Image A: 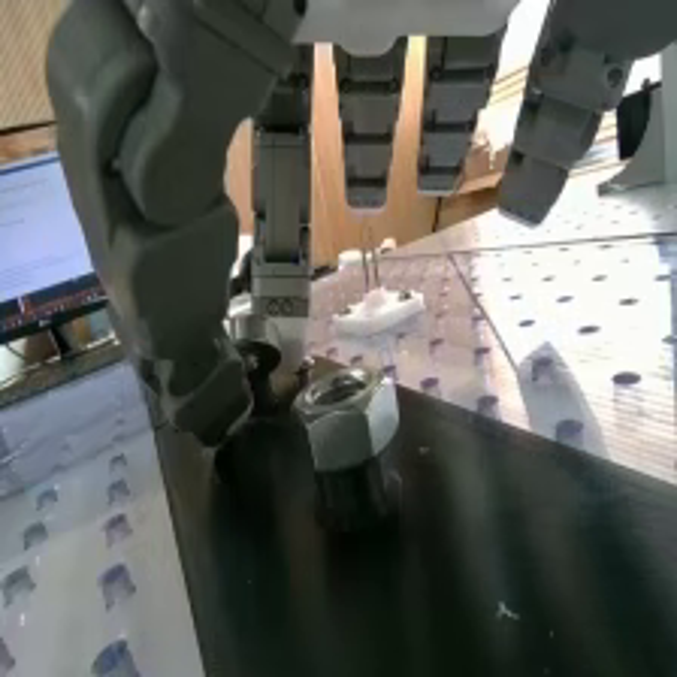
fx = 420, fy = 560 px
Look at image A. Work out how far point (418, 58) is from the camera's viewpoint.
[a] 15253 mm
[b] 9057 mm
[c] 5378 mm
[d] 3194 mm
[d] 3194 mm
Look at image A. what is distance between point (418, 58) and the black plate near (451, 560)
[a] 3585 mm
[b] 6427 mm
[a] 3585 mm
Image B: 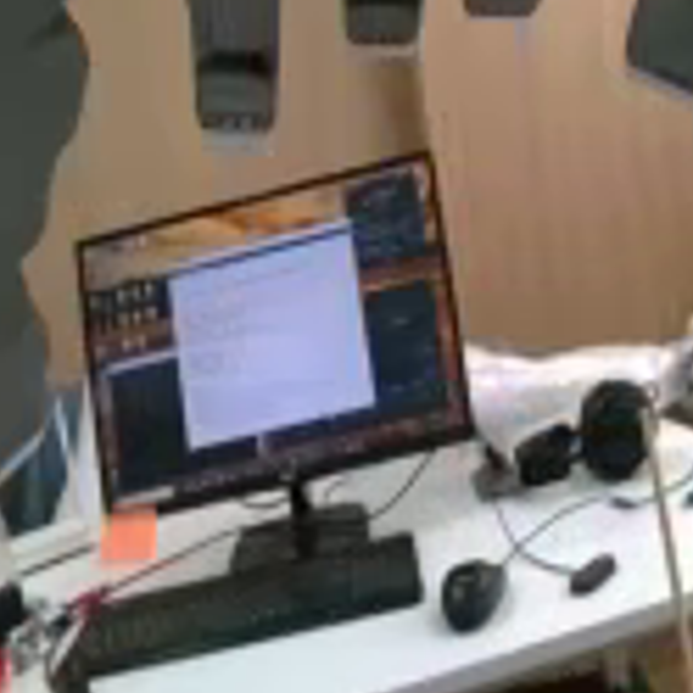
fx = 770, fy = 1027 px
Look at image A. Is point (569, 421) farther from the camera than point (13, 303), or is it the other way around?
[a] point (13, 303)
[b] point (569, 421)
[a] point (13, 303)
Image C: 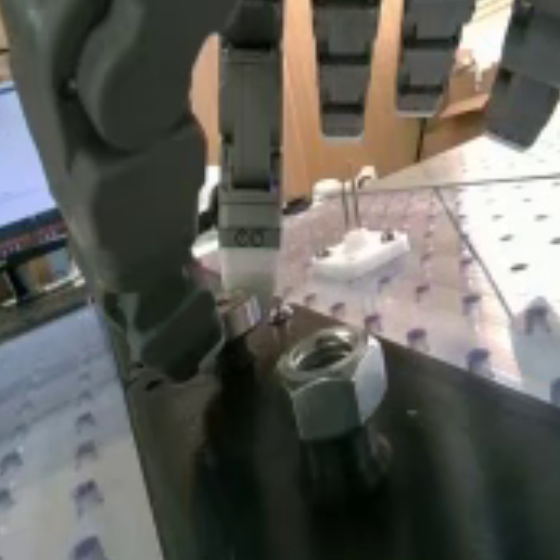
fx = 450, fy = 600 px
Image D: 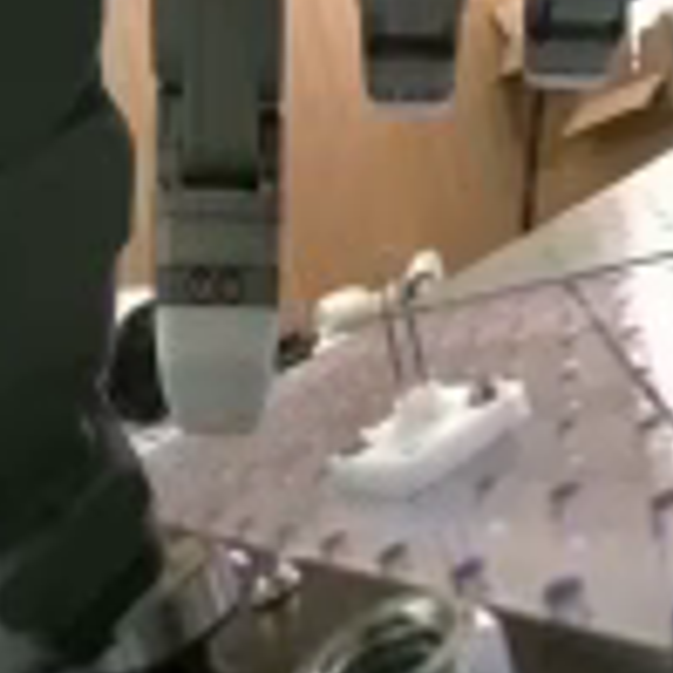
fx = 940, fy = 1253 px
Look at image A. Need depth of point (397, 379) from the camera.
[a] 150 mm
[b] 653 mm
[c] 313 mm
[a] 150 mm
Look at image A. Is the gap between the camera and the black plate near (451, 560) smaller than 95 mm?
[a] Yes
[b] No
[a] Yes
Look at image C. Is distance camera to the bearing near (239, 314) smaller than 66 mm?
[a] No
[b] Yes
[a] No
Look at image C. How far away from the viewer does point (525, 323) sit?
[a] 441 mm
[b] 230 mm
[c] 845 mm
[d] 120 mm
[d] 120 mm
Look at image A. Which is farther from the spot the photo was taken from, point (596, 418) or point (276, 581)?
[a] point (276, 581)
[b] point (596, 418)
[b] point (596, 418)
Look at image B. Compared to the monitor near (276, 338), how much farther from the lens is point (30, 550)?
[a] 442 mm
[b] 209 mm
[b] 209 mm
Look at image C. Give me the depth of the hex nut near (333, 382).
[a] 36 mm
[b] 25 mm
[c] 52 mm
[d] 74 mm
[d] 74 mm
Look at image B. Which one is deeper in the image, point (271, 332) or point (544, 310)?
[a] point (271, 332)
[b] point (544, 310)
[b] point (544, 310)
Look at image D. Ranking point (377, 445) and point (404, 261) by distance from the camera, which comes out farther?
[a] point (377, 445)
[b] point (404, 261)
[b] point (404, 261)
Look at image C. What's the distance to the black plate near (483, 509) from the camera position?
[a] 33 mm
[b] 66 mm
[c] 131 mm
[b] 66 mm
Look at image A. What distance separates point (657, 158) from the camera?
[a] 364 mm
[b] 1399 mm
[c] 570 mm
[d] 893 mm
[a] 364 mm
